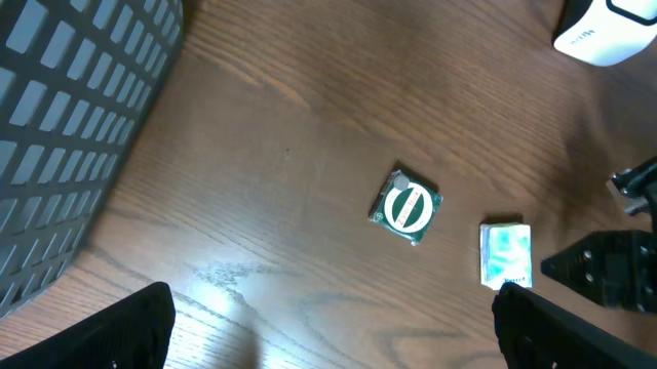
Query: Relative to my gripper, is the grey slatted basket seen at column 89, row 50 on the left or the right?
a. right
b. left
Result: b.
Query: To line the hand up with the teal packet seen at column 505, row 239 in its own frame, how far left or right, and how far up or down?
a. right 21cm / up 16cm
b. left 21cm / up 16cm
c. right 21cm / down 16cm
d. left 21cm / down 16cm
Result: c.
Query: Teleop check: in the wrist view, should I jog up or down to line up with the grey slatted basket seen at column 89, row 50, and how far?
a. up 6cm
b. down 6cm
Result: a.
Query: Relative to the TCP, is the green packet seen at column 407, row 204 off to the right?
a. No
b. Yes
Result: b.
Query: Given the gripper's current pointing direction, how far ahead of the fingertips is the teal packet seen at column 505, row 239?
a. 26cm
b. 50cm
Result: a.
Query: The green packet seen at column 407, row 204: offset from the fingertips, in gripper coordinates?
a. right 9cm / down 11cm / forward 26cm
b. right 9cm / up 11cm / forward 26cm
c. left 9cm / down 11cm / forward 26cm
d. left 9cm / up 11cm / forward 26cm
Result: a.
